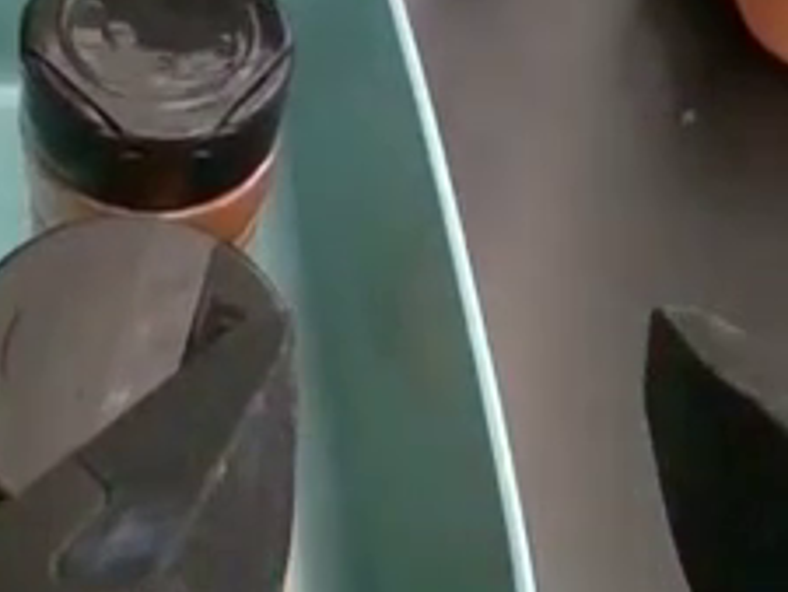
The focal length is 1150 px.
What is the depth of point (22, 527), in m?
0.07
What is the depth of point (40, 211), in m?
0.20
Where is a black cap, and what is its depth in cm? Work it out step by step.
Pixel: (155, 40)
Edges: (26, 75), (288, 75)
Apparent size = 288 - 26 = 262 px
True size ≈ 4.0 cm
Distance from the camera = focal length × true size / apparent size = 1150 × 4.0 / 262 = 17.6 cm
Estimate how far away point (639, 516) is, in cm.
26.4
